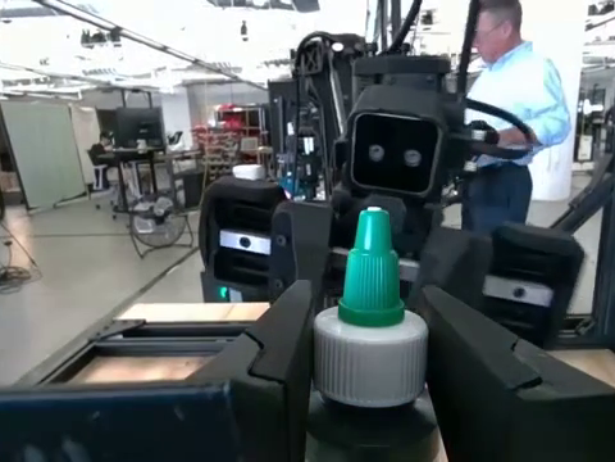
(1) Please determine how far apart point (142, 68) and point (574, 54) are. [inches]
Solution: approx 187.8 inches
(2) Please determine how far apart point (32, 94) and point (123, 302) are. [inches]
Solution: approx 139.6 inches
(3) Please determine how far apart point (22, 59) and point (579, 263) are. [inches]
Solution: approx 248.2 inches
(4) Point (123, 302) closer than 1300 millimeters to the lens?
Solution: no
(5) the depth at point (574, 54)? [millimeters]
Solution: Depth: 3635 millimeters.
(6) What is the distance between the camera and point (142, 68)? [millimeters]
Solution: It's about 5239 millimeters away.
